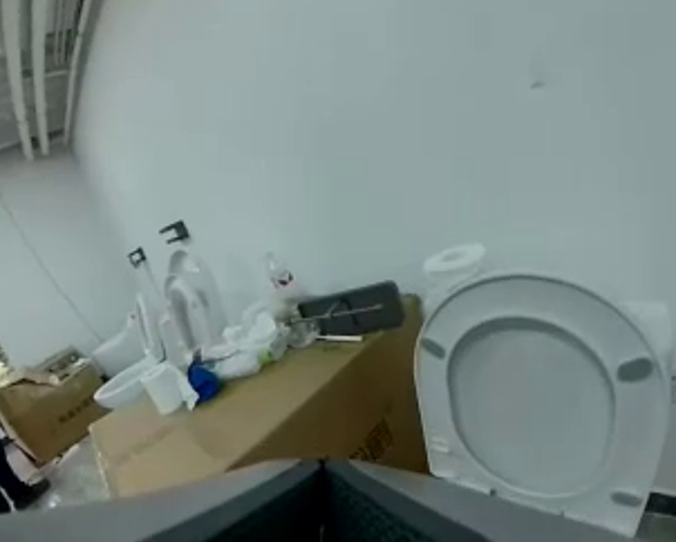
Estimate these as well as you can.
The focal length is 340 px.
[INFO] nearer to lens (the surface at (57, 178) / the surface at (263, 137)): The surface at (263, 137).
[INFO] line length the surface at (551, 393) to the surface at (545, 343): 7cm.
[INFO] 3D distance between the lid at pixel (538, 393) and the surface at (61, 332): 349cm.
